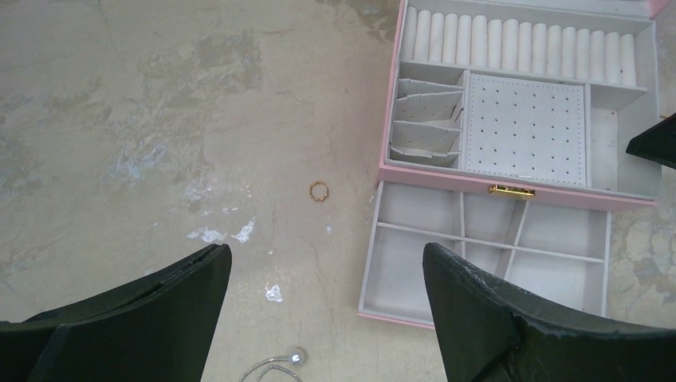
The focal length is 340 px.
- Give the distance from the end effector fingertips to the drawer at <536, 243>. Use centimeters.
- 27.8 cm
